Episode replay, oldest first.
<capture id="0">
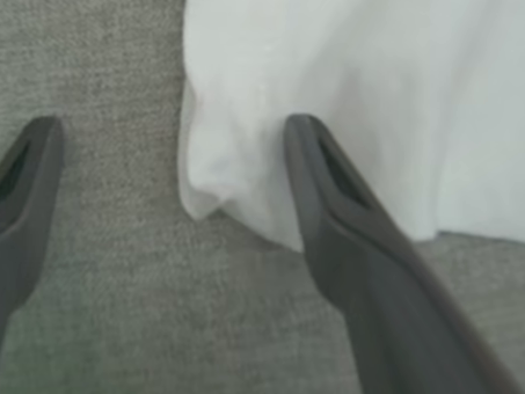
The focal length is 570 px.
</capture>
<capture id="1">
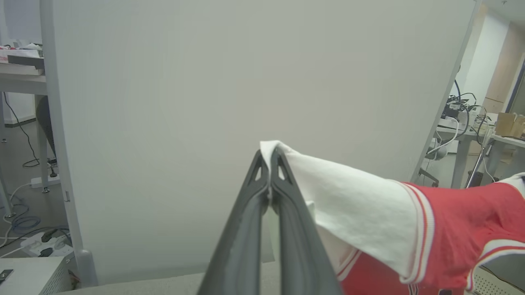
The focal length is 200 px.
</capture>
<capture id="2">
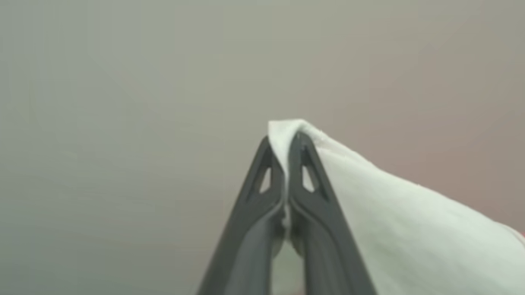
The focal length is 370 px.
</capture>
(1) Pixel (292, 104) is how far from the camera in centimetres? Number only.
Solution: 33.8
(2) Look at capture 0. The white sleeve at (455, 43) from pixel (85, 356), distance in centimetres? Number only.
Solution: 9.0
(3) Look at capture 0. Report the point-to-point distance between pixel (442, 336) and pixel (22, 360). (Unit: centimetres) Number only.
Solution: 6.8
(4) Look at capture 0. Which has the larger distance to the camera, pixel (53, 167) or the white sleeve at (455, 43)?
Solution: white sleeve at (455, 43)
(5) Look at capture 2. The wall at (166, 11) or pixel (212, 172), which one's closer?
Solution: wall at (166, 11)
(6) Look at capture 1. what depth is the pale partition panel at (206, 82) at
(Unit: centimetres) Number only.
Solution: 53.4
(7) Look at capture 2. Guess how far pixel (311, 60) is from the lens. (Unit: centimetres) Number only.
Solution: 31.7
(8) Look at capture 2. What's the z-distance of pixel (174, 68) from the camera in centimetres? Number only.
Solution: 32.5
